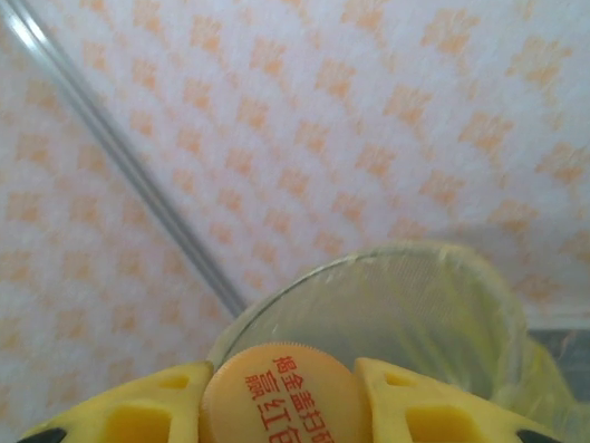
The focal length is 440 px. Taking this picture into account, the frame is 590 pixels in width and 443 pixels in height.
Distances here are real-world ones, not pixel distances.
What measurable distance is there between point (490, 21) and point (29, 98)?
0.659 metres

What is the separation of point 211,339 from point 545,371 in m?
0.706

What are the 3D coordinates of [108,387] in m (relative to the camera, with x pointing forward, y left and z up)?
(0.710, 0.307, -0.273)

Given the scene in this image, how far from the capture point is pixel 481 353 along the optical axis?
397 mm

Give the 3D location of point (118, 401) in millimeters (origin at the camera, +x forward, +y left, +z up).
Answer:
(71, 29, -29)

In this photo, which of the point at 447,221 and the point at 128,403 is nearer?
the point at 128,403

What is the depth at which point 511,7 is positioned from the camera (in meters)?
0.419

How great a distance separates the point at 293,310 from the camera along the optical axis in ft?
1.490

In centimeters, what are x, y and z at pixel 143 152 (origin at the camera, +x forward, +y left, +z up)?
(78.3, 27.5, 12.5)

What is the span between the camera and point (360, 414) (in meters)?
0.070

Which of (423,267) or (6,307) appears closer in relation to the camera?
(423,267)

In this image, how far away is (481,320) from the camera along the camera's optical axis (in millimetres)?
362

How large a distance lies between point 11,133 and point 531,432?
0.764 meters

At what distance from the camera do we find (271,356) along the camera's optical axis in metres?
0.079

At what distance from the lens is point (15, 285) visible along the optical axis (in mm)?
623

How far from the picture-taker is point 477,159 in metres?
0.529

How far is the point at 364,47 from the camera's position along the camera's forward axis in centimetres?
50.2

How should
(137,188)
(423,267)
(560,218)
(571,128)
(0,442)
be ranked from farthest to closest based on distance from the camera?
(137,188)
(0,442)
(560,218)
(571,128)
(423,267)

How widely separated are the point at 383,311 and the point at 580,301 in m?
0.326

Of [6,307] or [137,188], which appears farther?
[137,188]

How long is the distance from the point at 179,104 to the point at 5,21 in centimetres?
29.8

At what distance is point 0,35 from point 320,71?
50.7 centimetres

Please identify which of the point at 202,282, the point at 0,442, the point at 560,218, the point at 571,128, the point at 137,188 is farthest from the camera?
the point at 202,282
